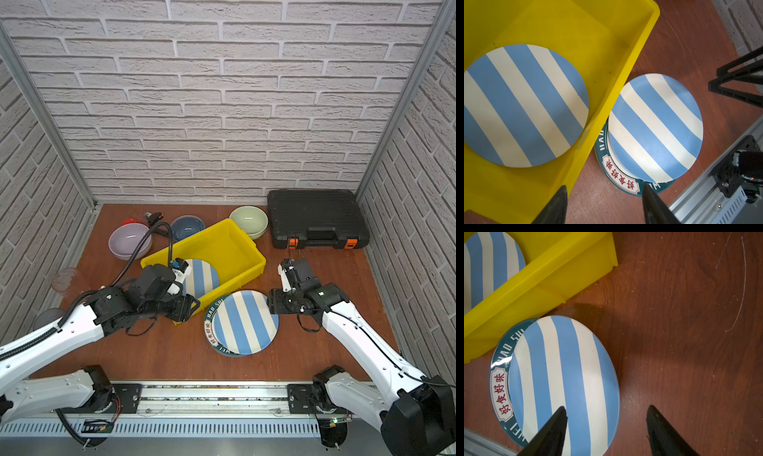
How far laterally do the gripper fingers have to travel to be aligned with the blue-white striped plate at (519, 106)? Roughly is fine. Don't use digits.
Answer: six inches left
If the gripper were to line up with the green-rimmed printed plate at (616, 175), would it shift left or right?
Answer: right
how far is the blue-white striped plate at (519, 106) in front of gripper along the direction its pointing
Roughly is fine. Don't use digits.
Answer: six inches
